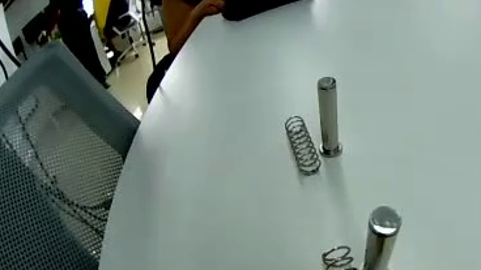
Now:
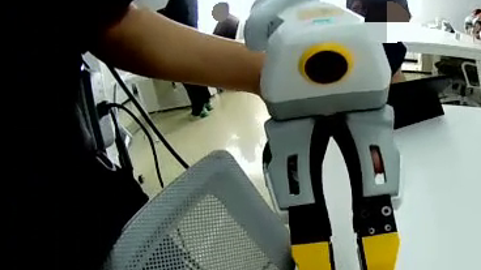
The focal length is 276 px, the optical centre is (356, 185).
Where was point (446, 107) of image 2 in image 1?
out of view
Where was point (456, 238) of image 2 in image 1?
[319, 70]
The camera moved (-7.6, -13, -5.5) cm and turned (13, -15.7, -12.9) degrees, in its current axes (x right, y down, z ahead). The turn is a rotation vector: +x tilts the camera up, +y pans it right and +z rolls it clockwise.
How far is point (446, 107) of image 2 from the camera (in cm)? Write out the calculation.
Same point in image 1: out of view, so can't triangulate
Estimated depth ≈ 73.4 cm
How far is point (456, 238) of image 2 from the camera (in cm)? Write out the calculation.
Same point in image 1: (319, 70)
Lens distortion: too large to triangulate
Estimated depth ≈ 35.8 cm
